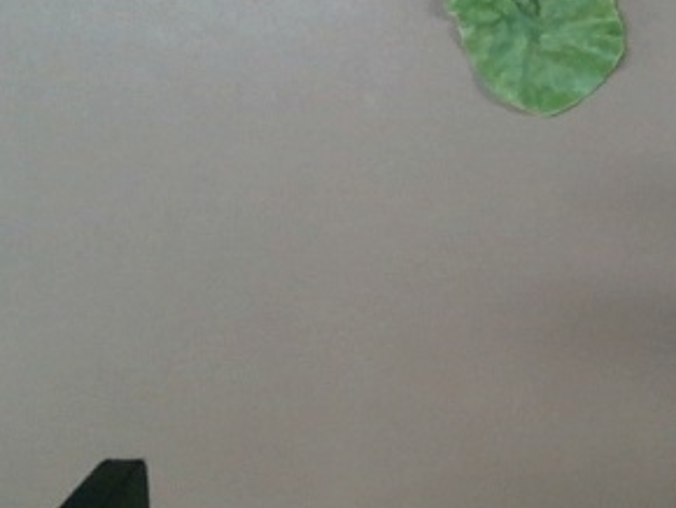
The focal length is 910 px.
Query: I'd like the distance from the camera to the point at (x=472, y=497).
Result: 66.1 centimeters
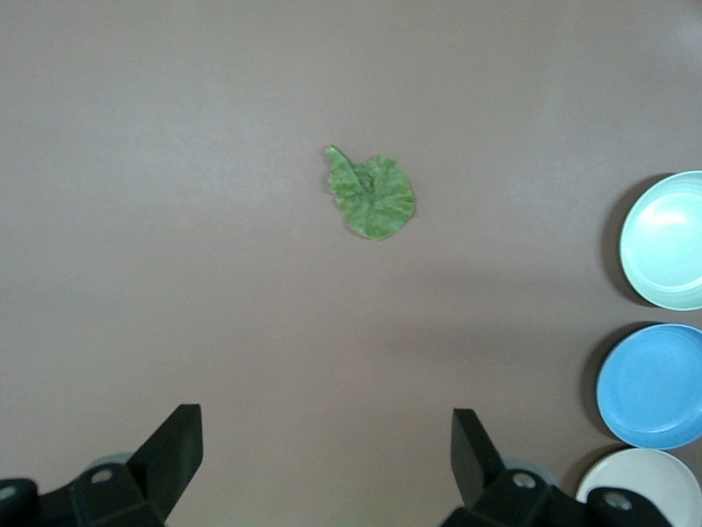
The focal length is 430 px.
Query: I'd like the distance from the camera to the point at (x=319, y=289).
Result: 62.3 centimeters
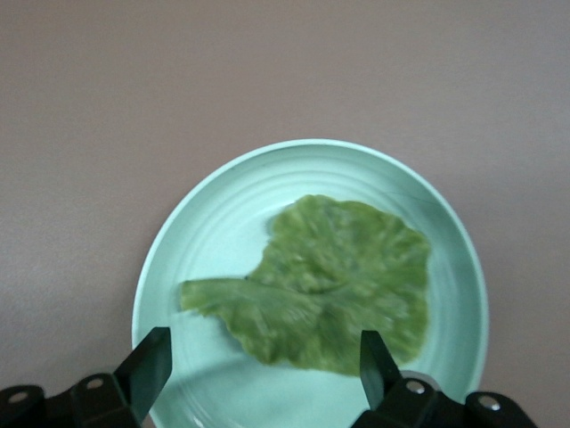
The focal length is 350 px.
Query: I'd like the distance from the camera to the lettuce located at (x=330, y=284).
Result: 20.1 centimeters
